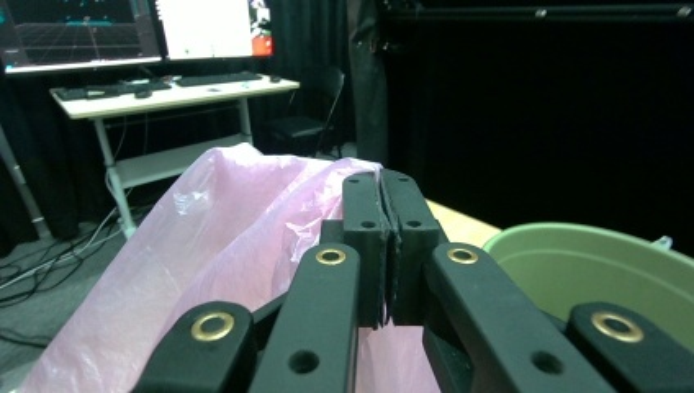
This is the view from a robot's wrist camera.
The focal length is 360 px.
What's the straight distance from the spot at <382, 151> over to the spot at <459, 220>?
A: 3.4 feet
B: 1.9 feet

A

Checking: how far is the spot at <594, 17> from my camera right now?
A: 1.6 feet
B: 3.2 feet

B

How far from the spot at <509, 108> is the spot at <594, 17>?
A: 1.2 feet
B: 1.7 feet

A

